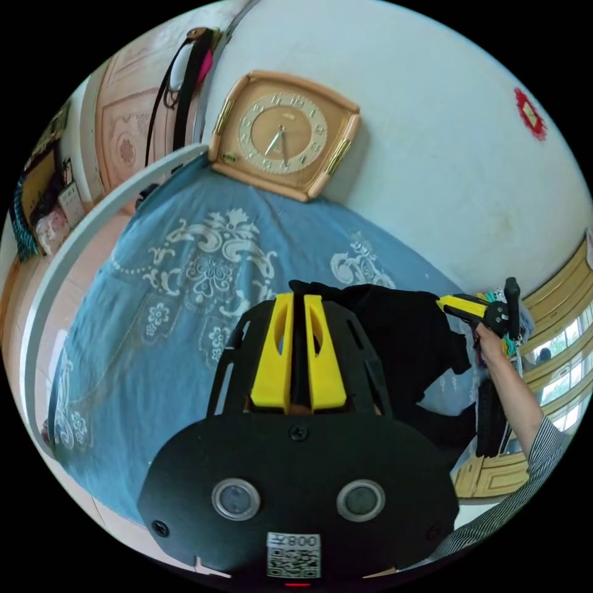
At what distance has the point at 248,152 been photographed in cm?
47.4

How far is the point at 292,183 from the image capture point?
1.868 feet

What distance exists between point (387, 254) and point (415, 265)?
22.4 centimetres

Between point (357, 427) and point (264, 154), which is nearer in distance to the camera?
point (357, 427)

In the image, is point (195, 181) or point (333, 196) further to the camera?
point (333, 196)

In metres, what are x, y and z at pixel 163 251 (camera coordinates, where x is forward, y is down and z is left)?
(0.316, -0.116, 0.316)

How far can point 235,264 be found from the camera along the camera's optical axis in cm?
37.9

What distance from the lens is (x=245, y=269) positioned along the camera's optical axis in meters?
0.384

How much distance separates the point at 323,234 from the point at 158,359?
1.849 ft

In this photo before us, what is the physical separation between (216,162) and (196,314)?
590 mm

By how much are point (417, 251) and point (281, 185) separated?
31.50 inches

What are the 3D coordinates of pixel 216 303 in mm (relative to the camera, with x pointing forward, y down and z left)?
(325, 4, 169)

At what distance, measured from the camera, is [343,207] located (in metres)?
0.711

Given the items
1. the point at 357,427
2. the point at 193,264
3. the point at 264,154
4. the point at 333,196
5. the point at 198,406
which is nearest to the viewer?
the point at 357,427

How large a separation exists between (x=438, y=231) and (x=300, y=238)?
0.764 metres

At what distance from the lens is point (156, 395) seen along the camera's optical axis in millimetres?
208

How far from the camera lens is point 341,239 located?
58.3 centimetres

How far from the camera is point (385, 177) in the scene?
551 millimetres

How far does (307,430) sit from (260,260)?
0.402 m

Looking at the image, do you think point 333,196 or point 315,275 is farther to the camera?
point 333,196

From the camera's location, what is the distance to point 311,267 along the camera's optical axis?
1.532 feet

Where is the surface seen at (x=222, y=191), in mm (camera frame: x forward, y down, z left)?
(472, -365, 260)

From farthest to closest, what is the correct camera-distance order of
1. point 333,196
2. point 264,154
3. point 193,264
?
point 333,196 → point 264,154 → point 193,264
